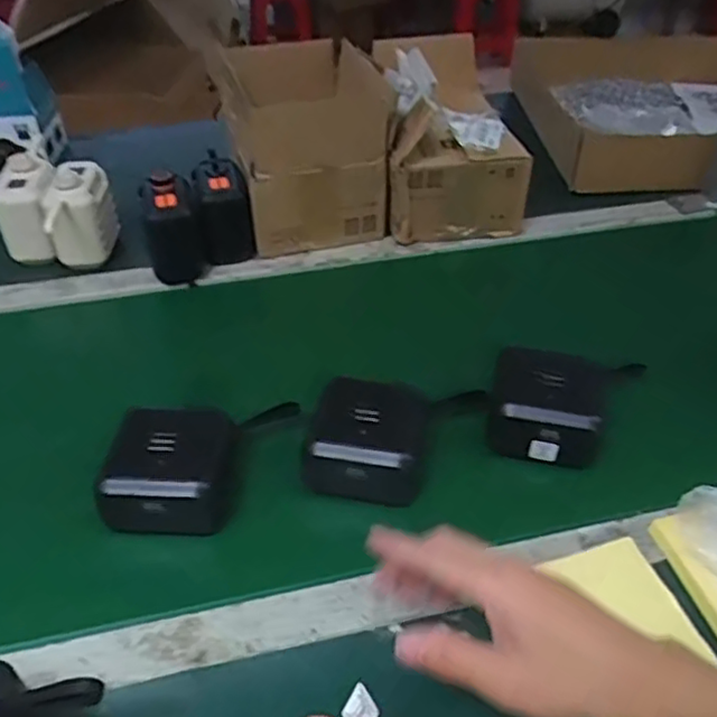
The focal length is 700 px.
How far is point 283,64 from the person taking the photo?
0.911m

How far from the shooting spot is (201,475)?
0.527 metres

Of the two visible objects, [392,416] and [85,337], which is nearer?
[392,416]

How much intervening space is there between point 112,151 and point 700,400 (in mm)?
774

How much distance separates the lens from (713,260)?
956mm

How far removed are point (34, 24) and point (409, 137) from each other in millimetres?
1769

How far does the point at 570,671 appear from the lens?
317 mm

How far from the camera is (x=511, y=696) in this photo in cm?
32.8

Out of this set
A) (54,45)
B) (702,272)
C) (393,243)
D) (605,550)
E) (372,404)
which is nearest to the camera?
(605,550)

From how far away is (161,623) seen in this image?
1.498 feet

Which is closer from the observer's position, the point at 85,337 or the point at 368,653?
the point at 368,653

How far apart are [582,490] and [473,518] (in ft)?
0.332

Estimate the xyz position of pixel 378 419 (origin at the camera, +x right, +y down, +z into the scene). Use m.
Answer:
(0.015, 0.047, 0.534)

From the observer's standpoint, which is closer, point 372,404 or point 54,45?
point 372,404

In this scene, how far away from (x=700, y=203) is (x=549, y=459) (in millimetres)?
473

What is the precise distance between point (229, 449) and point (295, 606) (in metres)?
0.136

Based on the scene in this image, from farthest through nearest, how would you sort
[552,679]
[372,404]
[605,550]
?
[372,404]
[605,550]
[552,679]

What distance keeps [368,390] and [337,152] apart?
392mm

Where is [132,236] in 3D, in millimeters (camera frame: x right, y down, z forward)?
(-266, -143, 818)

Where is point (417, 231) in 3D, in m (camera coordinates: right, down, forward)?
(0.069, -0.149, 0.813)

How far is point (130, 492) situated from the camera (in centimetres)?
48.6

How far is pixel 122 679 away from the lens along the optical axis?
42.9 cm

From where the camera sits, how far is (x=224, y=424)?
0.547 meters
